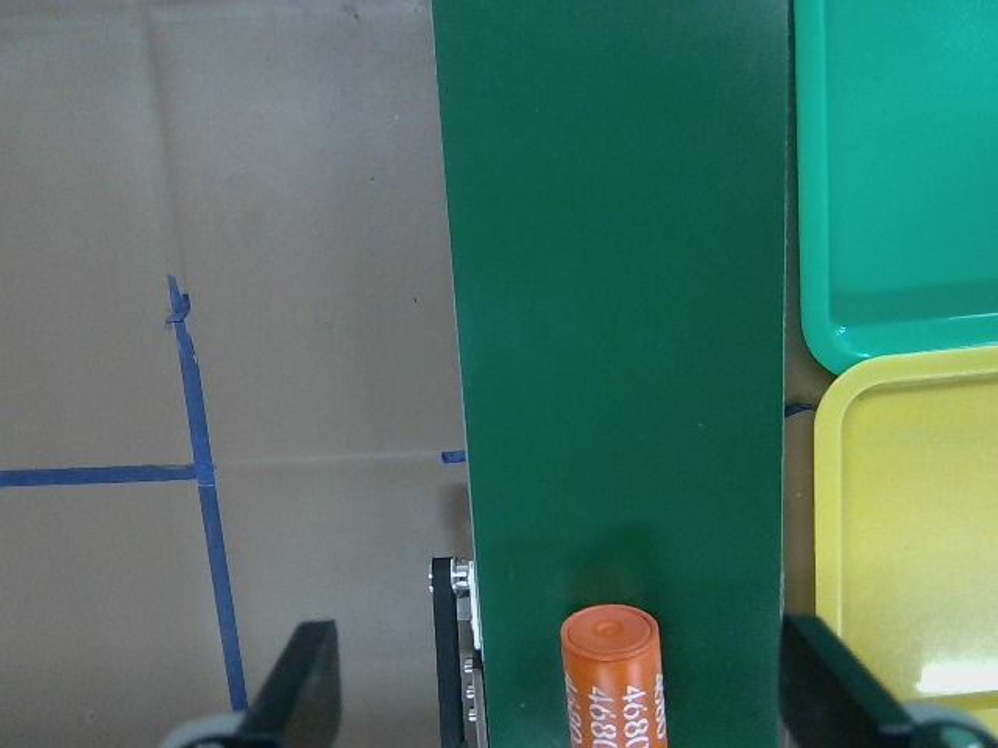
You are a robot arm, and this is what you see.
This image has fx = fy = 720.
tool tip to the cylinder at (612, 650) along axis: 14.3 centimeters
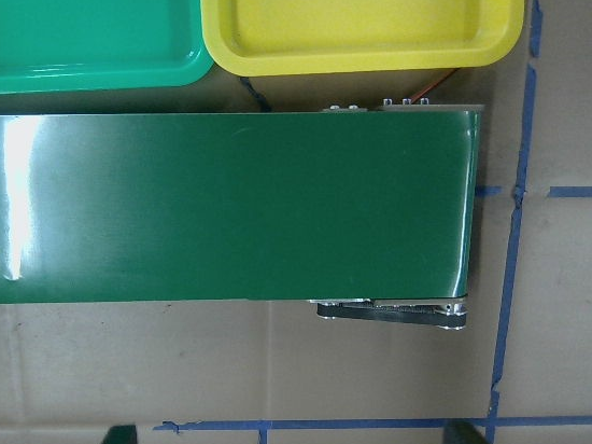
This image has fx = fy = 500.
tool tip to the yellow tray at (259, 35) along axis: 28.8 centimeters
